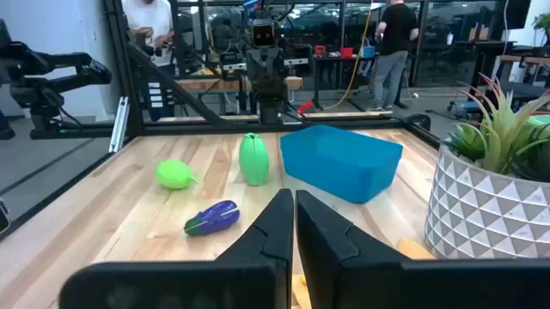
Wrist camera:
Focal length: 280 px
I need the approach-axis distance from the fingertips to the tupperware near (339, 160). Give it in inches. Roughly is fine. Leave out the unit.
12
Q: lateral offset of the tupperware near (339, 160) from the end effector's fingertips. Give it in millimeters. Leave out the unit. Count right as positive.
89
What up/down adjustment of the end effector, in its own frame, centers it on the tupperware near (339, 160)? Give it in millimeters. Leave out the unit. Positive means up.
-102
